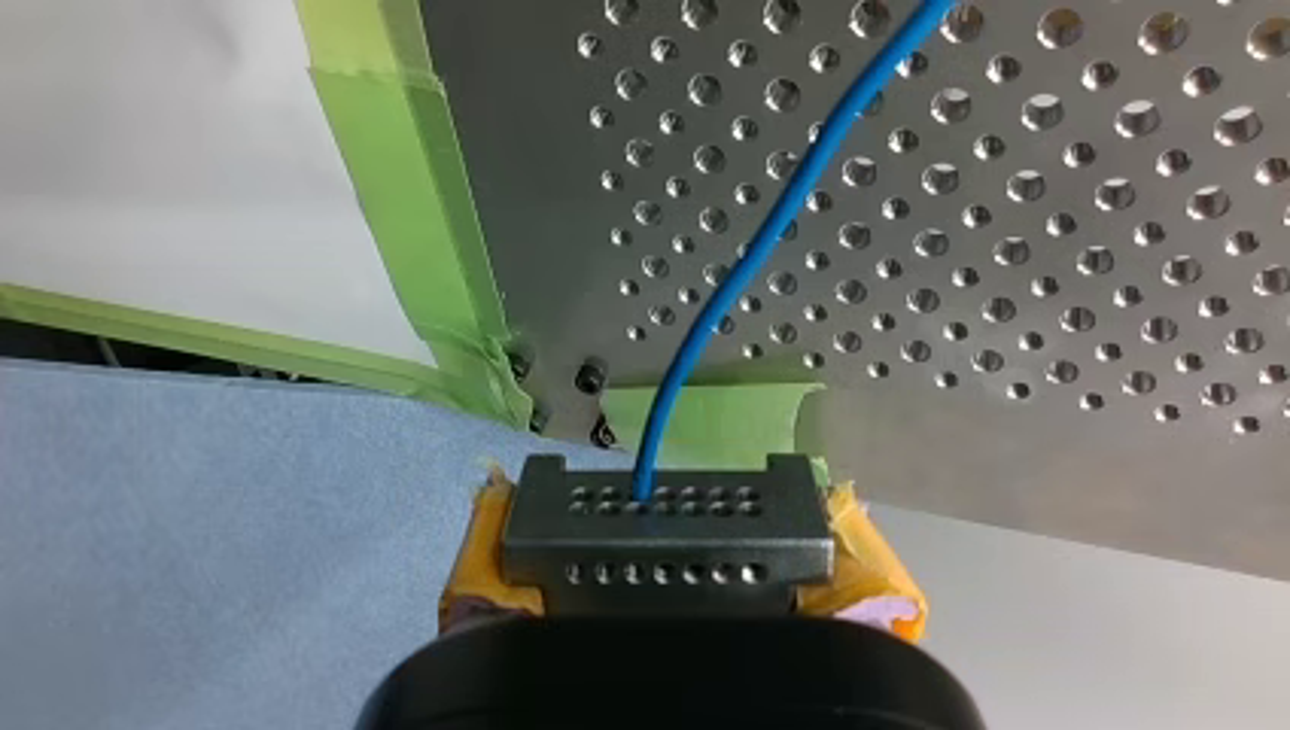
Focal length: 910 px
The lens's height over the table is 21 centimeters.
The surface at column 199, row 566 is 5 centimeters above the table.
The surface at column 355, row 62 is 0 centimeters above the table.
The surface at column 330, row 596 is 4 centimeters above the table.
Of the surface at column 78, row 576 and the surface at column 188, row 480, the surface at column 78, row 576 is higher.
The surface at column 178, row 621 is 7 centimeters above the table.
